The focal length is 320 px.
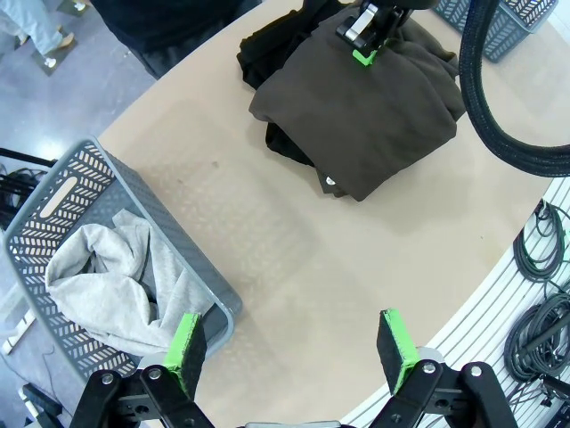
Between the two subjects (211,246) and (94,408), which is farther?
(211,246)

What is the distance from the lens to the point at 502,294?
21.97 inches

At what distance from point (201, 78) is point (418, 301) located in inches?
18.92

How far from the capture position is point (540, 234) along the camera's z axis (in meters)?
0.558

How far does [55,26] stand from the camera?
1.327 metres

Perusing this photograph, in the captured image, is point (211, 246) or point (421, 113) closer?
point (421, 113)

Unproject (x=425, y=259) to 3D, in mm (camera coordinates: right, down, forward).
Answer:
(205, 63, 436)

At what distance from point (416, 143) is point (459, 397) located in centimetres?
34.0

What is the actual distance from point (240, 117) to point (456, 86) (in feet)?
1.019

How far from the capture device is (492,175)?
1.463 feet

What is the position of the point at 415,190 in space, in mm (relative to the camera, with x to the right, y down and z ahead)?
(194, -37, 448)

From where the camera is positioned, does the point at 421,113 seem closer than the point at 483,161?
Yes

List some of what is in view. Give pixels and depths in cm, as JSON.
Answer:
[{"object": "light grey garment", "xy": [108, 285], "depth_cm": 36.5}, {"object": "basket", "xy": [152, 209], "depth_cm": 36.4}]

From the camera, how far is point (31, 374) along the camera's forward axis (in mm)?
1272

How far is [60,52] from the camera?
1523 mm

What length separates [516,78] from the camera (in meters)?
0.465

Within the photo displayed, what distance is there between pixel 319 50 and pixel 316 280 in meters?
0.295

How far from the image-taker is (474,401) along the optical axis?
2.97 inches
